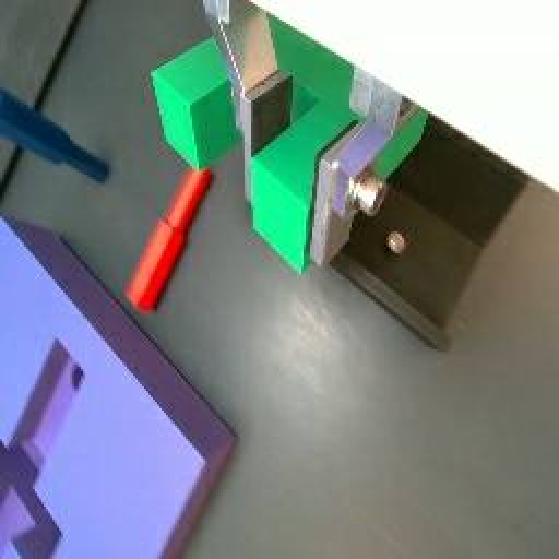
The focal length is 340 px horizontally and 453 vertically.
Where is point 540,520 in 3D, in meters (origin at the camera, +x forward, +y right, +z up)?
(0.203, 0.160, -0.107)

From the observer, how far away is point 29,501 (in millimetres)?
275

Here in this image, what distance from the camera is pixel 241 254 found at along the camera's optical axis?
0.270 meters

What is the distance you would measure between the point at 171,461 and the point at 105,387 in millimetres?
61

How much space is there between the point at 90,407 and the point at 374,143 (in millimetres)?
225

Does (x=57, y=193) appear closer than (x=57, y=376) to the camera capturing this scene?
No

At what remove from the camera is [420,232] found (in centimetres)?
22.9

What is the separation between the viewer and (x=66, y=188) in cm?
32.5

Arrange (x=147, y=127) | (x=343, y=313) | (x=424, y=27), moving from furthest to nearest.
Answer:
1. (x=147, y=127)
2. (x=343, y=313)
3. (x=424, y=27)

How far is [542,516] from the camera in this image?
8.00 inches

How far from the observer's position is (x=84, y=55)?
1.092ft

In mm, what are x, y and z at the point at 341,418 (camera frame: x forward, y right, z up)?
(240, 48, -72)

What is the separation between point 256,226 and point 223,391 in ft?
0.460

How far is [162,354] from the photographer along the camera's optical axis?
278mm

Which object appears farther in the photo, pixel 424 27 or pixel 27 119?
pixel 27 119

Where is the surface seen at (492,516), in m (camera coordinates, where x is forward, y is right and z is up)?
(0.210, 0.136, -0.109)

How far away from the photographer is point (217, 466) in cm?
24.0

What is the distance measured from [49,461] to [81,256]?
137 mm

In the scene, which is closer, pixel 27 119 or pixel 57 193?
pixel 27 119

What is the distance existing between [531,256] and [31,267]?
1.154 ft

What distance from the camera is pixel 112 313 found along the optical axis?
27.6 cm

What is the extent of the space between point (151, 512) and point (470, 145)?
256 mm

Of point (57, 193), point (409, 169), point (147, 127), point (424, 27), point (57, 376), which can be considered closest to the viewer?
point (424, 27)
